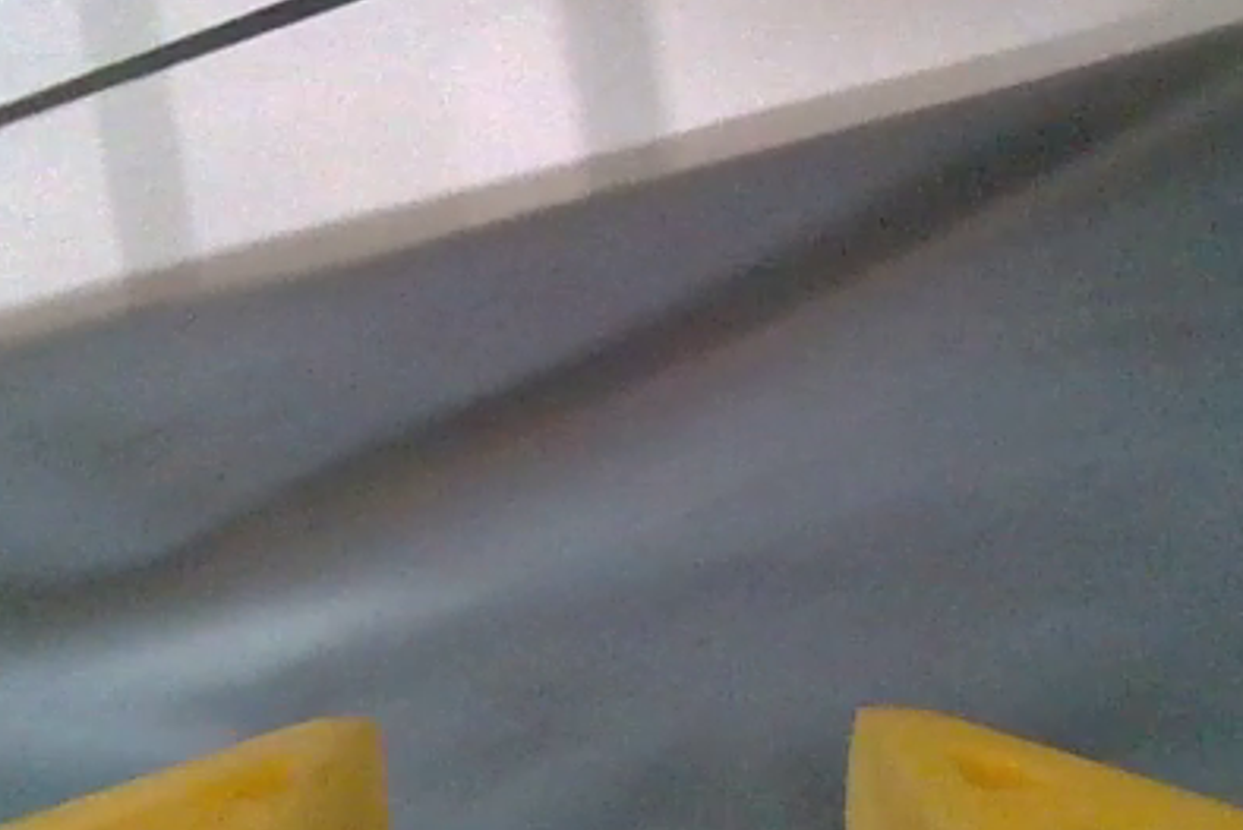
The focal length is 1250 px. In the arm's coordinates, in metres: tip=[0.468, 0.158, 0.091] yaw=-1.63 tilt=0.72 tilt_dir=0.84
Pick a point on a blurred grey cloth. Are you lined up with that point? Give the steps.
Blurred grey cloth: at (1001, 402)
Going straight down, the gripper lands at: (939, 577)
Offset right in the image ~ 0.008 m
Offset up in the image ~ 0.021 m
Image right, in the arm's axes = (cos(yaw), sin(yaw)) = (cos(-1.63), sin(-1.63)) = (-0.059, -0.998)
Image up, in the arm's axes = (-sin(yaw), cos(yaw)) = (0.998, -0.059)
Move = offset right * image right + offset up * image up = 0.008 * (-0.059, -0.998) + 0.021 * (0.998, -0.059) = (0.020, -0.009) m
Target = tip + move = (0.468, 0.158) + (0.020, -0.009) = (0.488, 0.149) m
Distance to move = sqrt(0.020**2 + (-0.009)**2) = 0.022 m
Lined up (within 0.02 m)? 0.022 >= 0.02, so no
